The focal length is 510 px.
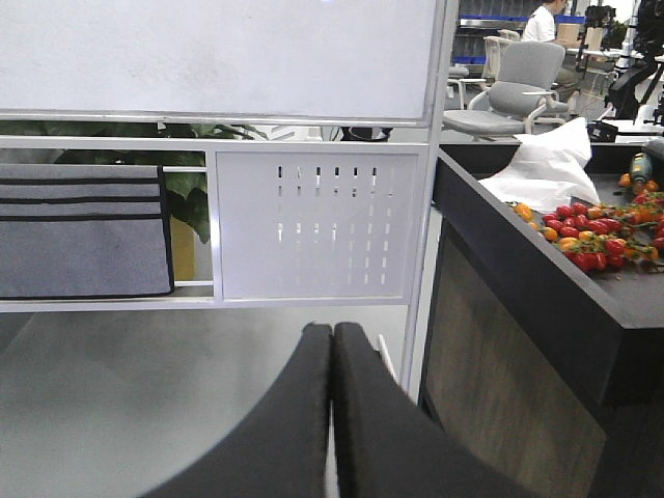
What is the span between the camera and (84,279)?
1098mm

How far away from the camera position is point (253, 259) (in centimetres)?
113.6

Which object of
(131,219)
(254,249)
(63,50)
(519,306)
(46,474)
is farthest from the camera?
(46,474)

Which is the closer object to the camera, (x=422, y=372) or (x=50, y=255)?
(x=50, y=255)

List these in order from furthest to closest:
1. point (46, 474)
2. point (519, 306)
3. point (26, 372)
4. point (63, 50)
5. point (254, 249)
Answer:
1. point (26, 372)
2. point (46, 474)
3. point (254, 249)
4. point (63, 50)
5. point (519, 306)

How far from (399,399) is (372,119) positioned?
0.980 metres

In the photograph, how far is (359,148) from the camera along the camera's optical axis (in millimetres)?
1040

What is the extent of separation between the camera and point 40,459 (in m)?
1.250

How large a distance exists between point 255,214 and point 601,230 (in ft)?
2.132

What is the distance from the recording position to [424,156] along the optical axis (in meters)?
1.050

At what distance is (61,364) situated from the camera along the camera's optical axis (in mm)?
1573

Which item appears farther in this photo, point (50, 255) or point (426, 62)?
point (50, 255)

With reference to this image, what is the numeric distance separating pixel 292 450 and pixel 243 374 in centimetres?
149.7

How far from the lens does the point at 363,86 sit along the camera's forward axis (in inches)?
39.30

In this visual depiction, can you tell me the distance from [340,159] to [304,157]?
75mm

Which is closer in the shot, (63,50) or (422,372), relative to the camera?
(63,50)

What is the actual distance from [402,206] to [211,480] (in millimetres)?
1070

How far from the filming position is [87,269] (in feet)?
3.568

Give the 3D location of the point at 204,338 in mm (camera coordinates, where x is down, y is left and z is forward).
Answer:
(351, 416, 1725)

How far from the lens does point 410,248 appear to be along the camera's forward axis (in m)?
1.031

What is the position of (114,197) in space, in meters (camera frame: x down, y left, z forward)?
(-0.072, 0.427, 1.029)

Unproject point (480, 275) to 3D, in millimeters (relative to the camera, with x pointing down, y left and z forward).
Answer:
(78, -283, 961)

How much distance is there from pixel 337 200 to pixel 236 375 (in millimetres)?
684
